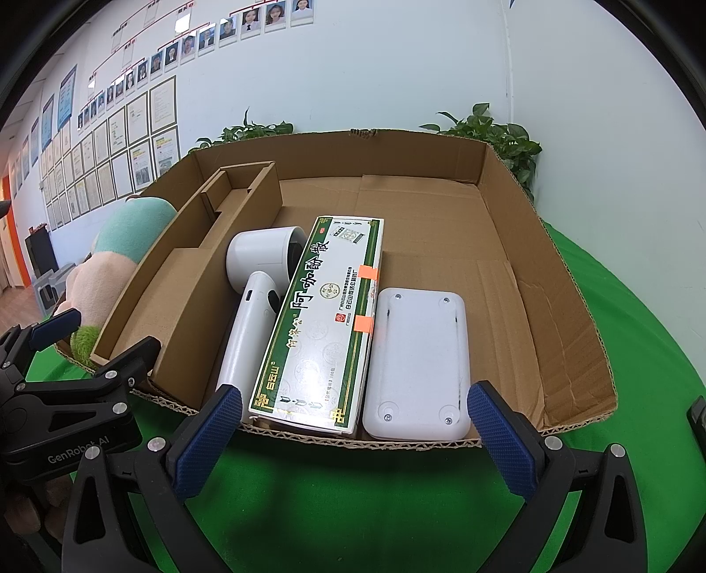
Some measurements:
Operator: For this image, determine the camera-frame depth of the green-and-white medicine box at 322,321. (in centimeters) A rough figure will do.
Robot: 21 cm.
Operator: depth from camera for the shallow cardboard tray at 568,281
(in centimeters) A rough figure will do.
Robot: 17 cm.
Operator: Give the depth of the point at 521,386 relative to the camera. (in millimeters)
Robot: 200 mm.
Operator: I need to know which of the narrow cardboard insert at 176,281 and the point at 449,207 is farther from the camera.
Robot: The point at 449,207.
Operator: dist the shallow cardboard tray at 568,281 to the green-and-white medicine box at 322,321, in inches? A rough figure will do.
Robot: 8 in.
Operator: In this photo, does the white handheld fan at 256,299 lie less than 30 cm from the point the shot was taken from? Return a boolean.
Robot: True
